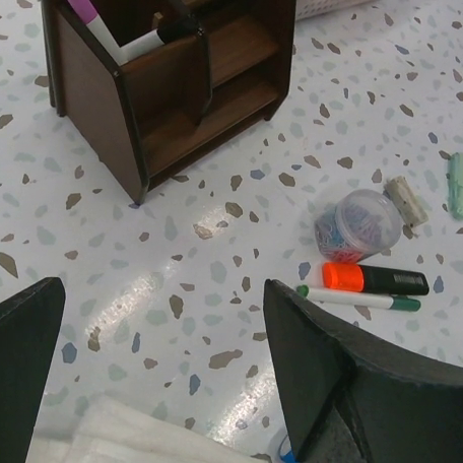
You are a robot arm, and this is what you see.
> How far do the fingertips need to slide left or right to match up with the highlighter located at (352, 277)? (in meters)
0.17 m to the right
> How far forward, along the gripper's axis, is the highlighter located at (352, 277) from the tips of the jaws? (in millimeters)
124 mm
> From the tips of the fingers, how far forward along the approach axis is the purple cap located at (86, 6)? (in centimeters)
21 cm
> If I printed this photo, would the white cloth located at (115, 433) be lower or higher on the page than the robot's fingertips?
lower
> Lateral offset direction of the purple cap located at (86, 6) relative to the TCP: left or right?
left
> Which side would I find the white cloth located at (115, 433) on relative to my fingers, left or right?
left
